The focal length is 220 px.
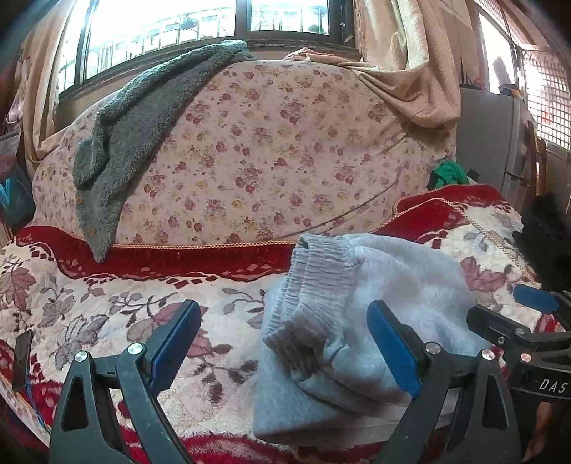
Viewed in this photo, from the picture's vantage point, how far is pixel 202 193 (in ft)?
1.63

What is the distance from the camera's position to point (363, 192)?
1.779 ft

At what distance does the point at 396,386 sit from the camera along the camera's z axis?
11.2 centimetres

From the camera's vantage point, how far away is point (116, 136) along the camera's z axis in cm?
43.1

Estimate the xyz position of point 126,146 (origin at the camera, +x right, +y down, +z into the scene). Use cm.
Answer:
(-41.8, -24.7, 43.3)

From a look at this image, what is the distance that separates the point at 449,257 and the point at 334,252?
0.16 metres

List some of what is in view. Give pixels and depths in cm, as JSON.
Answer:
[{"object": "red floral blanket", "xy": [106, 314], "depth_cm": 28.3}, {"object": "grey fuzzy garment", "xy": [135, 125], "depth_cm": 43.3}, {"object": "green cloth", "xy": [449, 173], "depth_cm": 53.7}]

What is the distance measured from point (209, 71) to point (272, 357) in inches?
25.76

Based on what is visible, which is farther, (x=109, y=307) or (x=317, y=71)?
(x=317, y=71)

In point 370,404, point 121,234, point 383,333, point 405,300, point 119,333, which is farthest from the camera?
point 121,234

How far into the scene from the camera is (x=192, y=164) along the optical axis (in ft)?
1.62

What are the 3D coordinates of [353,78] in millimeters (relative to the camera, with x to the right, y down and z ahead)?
(208, -487, 507)

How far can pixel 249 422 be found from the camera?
6.87 inches

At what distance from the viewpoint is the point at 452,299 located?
18.1cm

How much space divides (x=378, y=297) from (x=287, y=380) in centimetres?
10.3

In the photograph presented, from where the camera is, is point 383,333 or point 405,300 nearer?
point 383,333

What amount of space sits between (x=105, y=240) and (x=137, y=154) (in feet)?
0.79

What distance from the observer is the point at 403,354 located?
70 mm
